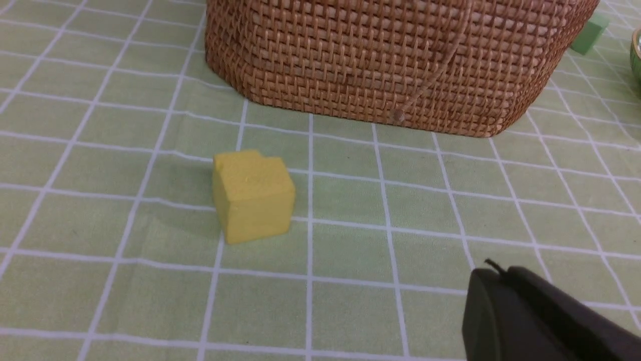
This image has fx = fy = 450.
Input: Depth to the spot at pixel (371, 229), please.
Output: The camera is 0.268 m from the spot at pixel (371, 229).
Input: Depth to the spot at pixel (562, 228), please.
Output: The camera is 0.315 m from the spot at pixel (562, 228).
Input: Depth to the spot at pixel (261, 122), please.
Output: The camera is 0.313 m from the spot at pixel (261, 122).
Input: Depth to the spot at pixel (226, 301), please.
Output: The camera is 0.213 m from the spot at pixel (226, 301).
Input: Depth to the spot at pixel (400, 330), please.
Output: The camera is 0.226 m from the spot at pixel (400, 330).
Input: Depth to the spot at pixel (626, 265), please.
Output: The camera is 0.304 m from the spot at pixel (626, 265).
